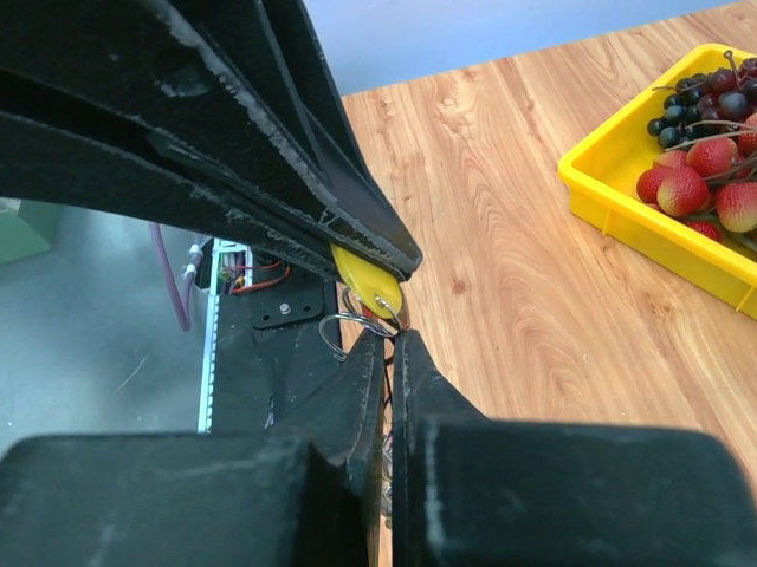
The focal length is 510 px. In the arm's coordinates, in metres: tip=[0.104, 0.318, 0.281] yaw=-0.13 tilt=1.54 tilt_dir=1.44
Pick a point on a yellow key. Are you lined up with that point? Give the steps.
Yellow key: at (368, 282)
Spot straight below the gripper: (367, 341)
Offset right in the picture ≈ 0.005 m
Offset up in the picture ≈ -0.003 m
Picture right, in the arm's axes = (cos(yaw), sin(yaw)) = (cos(-0.13), sin(-0.13)) = (0.992, -0.130)
Picture up, in the arm's axes = (-sin(yaw), cos(yaw)) = (0.130, 0.992)
Move = offset right × picture right + offset up × picture up = 0.005 × (0.992, -0.130) + (-0.003) × (0.130, 0.992) = (0.005, -0.004) m
Target = tip + move = (0.104, 0.318) + (0.005, -0.004) = (0.109, 0.314) m
Length of the move = √(0.005² + (-0.004)²) = 0.006 m
Lined up (within 0.02 m)? 0.006 < 0.02, so yes
